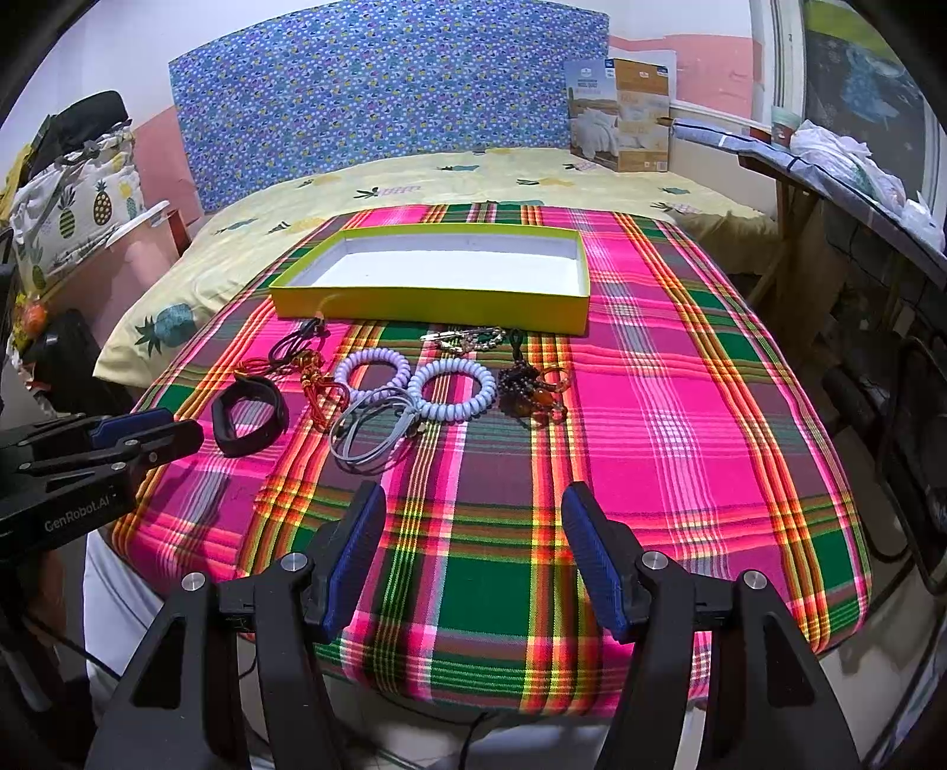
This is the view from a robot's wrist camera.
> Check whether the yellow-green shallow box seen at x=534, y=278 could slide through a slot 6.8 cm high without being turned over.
yes
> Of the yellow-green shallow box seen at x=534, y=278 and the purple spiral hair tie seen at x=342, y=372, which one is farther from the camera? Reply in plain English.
I think the yellow-green shallow box.
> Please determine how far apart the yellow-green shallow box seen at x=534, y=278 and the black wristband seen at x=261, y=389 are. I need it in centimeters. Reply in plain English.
~25.3 cm
